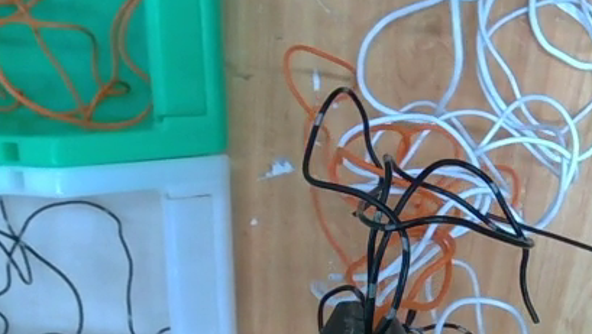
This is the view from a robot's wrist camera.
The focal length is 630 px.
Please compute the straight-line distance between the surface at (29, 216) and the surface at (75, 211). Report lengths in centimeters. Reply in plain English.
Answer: A string stretched from the surface at (29, 216) to the surface at (75, 211) would measure 2.5 cm.
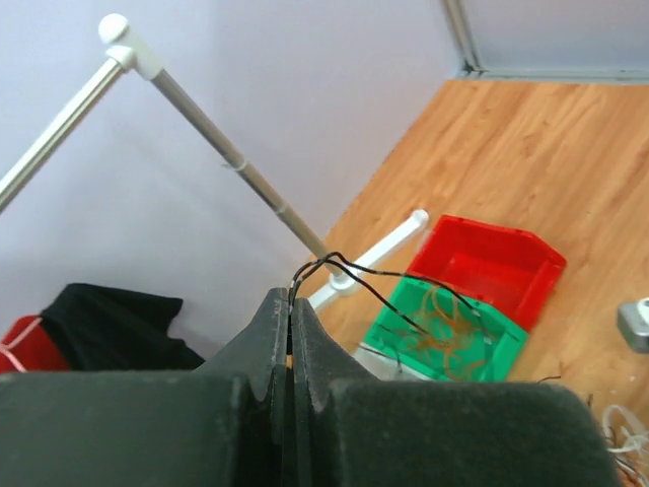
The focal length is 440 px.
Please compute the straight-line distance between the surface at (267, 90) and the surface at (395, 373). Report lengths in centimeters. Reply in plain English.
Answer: A string stretched from the surface at (267, 90) to the surface at (395, 373) would measure 50.1 cm.
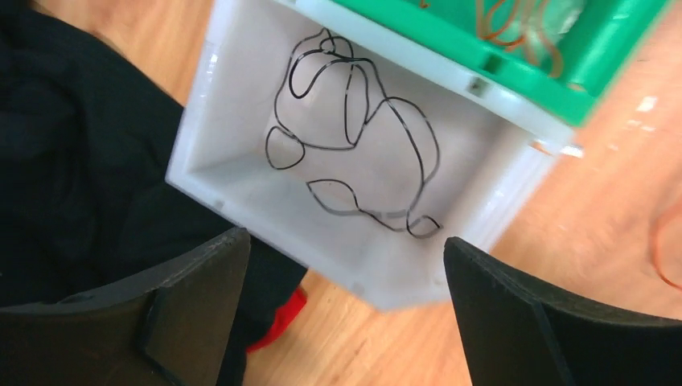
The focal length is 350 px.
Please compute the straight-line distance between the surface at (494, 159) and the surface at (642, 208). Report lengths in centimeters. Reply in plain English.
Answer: A string stretched from the surface at (494, 159) to the surface at (642, 208) would measure 9.4 cm.
